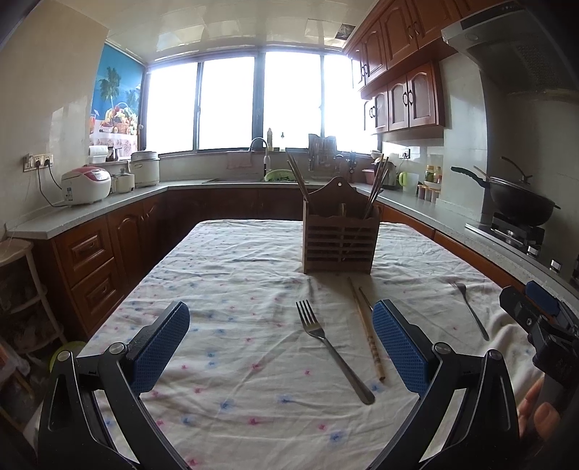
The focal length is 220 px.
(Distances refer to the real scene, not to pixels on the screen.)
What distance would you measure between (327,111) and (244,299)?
2.292 meters

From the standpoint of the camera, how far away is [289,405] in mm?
168

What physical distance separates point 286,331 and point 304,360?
5.6cm

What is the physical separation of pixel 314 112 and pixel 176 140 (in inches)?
59.66

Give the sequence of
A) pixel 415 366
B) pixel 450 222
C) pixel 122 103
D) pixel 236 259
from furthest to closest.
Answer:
1. pixel 122 103
2. pixel 450 222
3. pixel 236 259
4. pixel 415 366

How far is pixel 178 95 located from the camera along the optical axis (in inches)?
76.35

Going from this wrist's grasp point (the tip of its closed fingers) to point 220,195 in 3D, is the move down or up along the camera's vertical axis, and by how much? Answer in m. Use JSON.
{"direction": "up", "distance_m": 0.336}

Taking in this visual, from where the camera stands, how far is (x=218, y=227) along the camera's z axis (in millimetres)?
694

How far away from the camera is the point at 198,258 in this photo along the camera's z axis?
0.479 m

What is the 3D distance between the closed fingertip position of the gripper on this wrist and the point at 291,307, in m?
0.208

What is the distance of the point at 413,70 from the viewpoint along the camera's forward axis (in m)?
0.927

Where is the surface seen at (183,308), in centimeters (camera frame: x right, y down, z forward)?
(-4.7, 3.5, 9.9)

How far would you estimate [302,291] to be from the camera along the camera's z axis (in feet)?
1.207

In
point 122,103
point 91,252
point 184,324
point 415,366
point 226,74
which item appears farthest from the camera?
point 226,74

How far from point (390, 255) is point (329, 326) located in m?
0.317

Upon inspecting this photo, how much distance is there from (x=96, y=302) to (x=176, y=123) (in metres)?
2.040

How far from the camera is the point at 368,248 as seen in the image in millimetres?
413

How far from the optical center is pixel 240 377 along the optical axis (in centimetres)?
20.0

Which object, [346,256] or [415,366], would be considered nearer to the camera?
[415,366]

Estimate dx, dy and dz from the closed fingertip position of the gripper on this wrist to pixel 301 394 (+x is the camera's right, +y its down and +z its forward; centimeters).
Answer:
(2.3, 12.2, 5.0)

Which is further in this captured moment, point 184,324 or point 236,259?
point 236,259

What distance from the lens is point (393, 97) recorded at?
1.279 meters

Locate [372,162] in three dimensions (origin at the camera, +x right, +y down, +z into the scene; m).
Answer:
(0.921, -0.732, 1.981)

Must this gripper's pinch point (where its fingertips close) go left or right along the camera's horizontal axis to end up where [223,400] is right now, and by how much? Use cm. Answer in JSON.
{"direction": "left", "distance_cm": 5.3}

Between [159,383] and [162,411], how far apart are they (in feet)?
0.126

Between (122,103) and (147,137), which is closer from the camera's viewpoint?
(122,103)

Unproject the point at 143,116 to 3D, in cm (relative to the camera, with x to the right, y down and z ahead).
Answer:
(-154.1, -137.2, 192.3)
